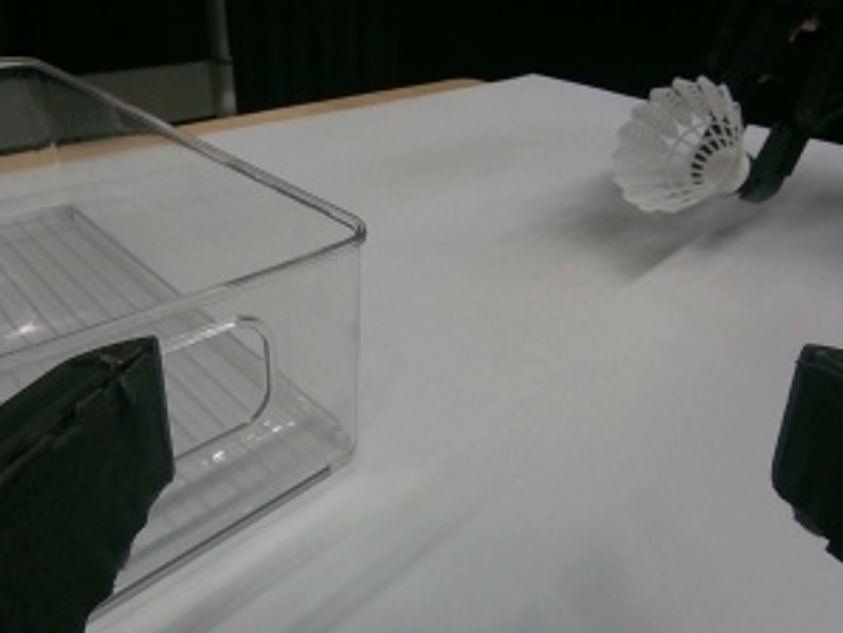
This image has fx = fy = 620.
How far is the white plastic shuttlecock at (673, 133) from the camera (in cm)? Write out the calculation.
True size ≈ 6.1 cm
Endpoints: (659, 89), (696, 202)
Size in pixels = √((696 - 659)² + (202 - 89)²) = 119 px
Depth = focal length × true size / size in pixels = 620 × 6.1 / 119 = 31.8 cm
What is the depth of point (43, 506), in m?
0.062
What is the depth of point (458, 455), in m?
0.204
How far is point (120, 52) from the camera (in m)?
1.690
